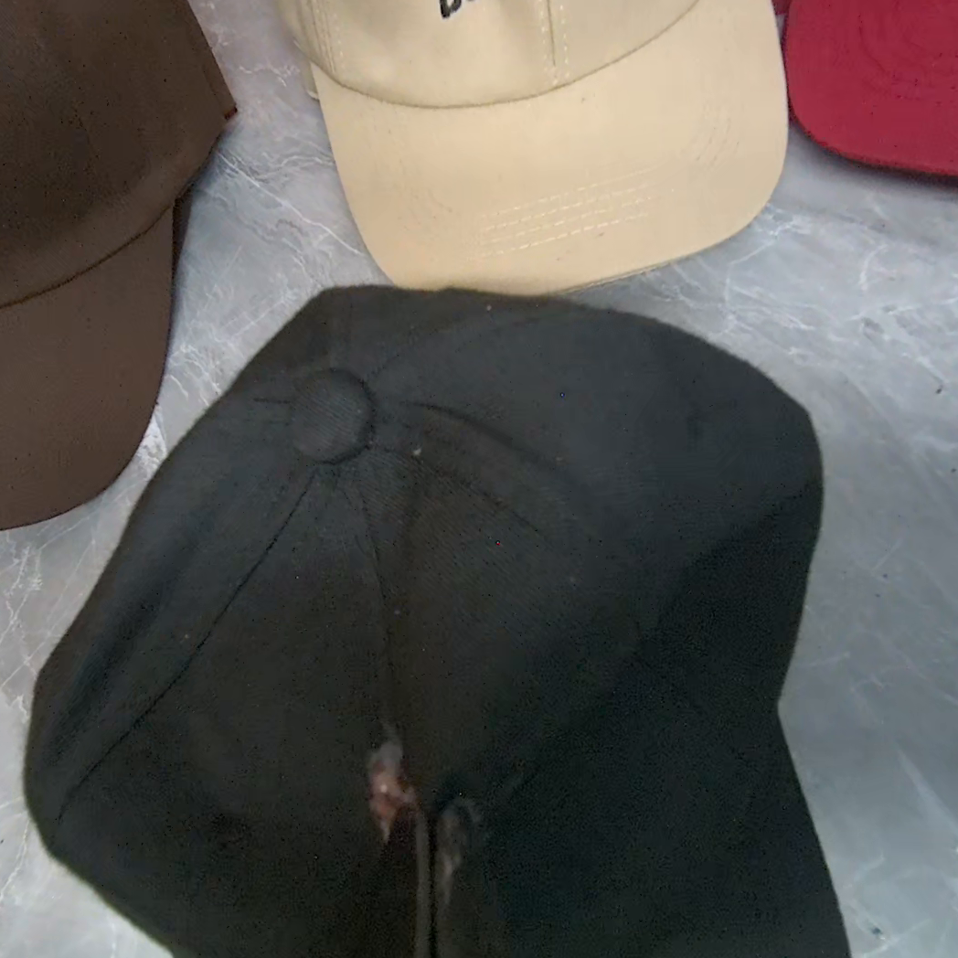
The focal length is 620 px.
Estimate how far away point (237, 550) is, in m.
0.117
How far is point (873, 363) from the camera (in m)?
0.217
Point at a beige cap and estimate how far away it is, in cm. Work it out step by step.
Pixel: (553, 101)
Edges: (326, 123), (786, 123)
Apparent span = 786 - 326 = 460 px
Actual span: about 18.4 cm
Depth = focal length * actual span / apparent span = 620 * 18.4 / 460 = 24.8 cm
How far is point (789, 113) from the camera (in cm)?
24.5
